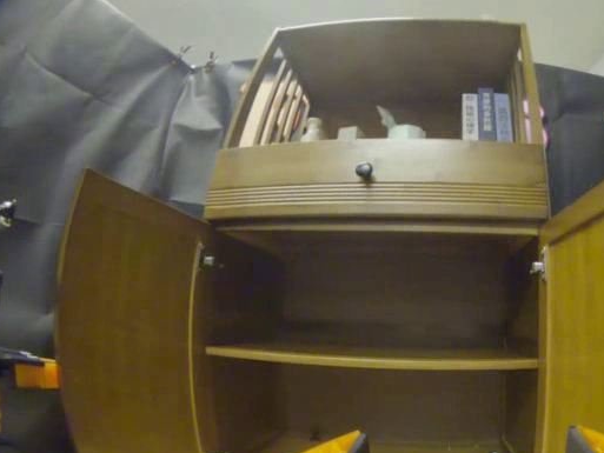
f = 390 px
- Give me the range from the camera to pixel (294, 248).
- Roughly 75.2 centimeters
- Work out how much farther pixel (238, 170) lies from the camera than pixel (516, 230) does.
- Roughly 14.8 centimeters
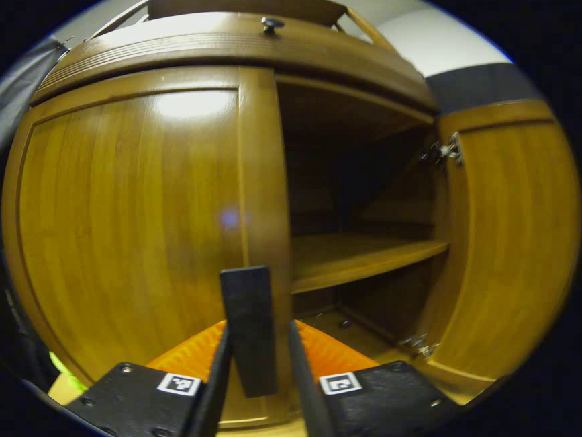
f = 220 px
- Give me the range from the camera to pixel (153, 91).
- Roughly 11.1 centimeters
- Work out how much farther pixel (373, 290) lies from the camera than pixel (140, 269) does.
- Roughly 34.3 centimeters
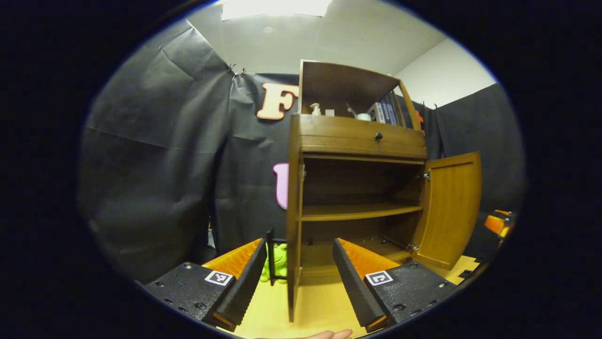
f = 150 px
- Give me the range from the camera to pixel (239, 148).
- Roughly 77.6 centimeters
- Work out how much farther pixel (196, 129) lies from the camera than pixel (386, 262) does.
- Roughly 41.3 centimeters
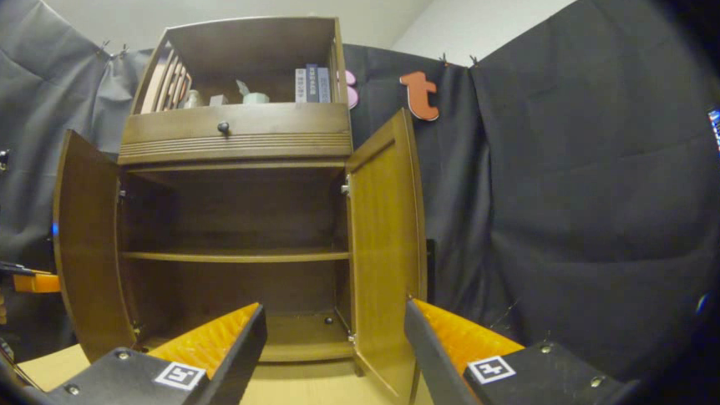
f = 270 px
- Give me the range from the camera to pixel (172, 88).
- Roughly 58.3 centimeters
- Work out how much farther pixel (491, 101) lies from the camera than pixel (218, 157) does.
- Roughly 58.8 centimeters
